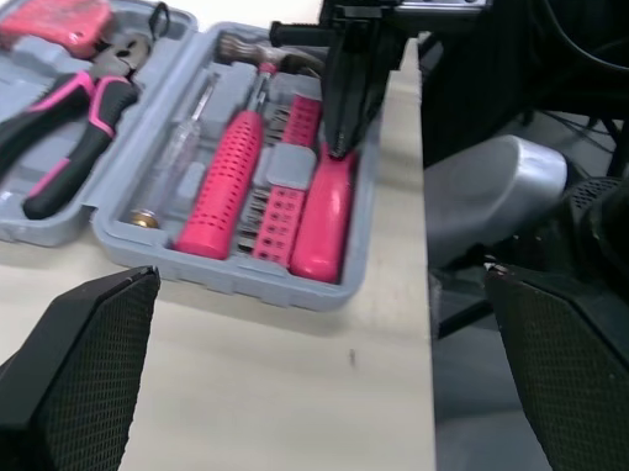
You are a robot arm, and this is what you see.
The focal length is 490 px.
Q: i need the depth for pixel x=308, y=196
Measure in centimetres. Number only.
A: 23.7
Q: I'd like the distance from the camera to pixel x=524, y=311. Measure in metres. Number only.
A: 0.088
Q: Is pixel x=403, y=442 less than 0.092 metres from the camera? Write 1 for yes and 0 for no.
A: 0
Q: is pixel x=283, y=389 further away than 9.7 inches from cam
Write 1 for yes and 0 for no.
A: 0
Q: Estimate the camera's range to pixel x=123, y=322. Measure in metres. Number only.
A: 0.079
